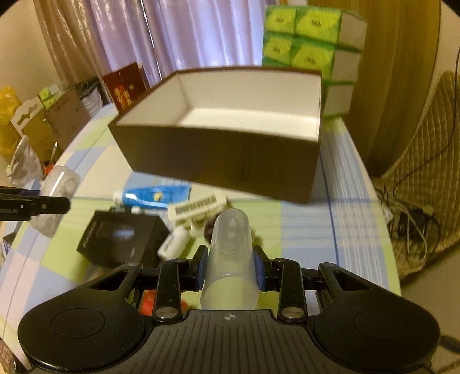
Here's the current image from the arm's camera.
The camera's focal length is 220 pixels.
Question: Suppose the translucent plastic cup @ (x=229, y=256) is moved to where the blue tube now sits. Which way does it go in the image, left or right?
Answer: left

Question: A robot reported the translucent plastic cup as the less distant object compared with the blue tube. Was that report accurate?
Answer: yes

Question: After a horizontal flip (left swapped with right), which half of the image would the blue tube be in, right or left?
Answer: right

Question: If a sonar at the camera pinged, whose echo would come back last, the blue tube or the translucent plastic cup?
Answer: the blue tube

